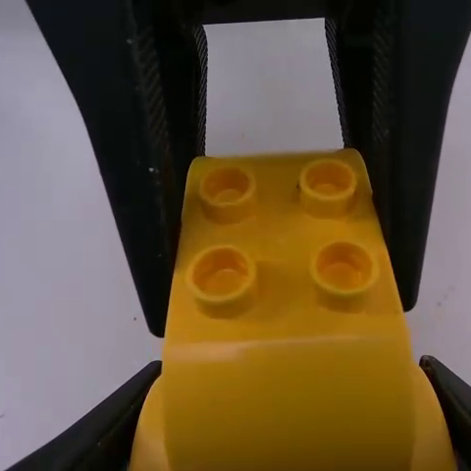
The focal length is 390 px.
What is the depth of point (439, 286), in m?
0.120
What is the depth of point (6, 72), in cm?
20.4
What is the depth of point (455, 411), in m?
0.066
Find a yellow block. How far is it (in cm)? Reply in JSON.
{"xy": [290, 368], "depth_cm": 4.7}
